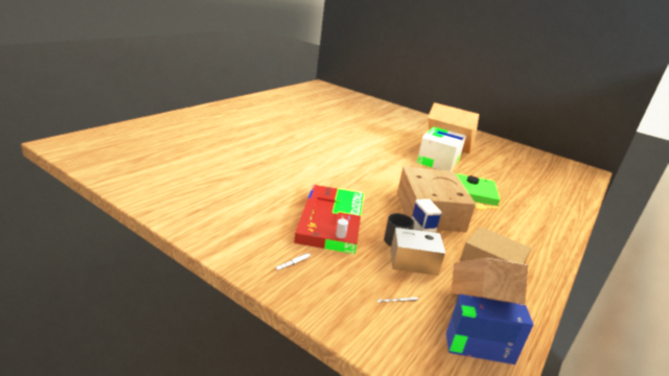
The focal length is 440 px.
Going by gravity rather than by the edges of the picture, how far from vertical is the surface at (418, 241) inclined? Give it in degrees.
89

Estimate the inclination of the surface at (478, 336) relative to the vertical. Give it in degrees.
0

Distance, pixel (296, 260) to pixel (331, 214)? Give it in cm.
15

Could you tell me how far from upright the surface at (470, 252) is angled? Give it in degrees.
1

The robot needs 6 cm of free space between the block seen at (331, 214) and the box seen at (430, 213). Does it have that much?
yes

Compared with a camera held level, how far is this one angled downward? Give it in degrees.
28

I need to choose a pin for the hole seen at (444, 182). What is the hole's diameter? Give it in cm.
5

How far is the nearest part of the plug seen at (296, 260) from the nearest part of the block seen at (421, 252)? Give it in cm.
13

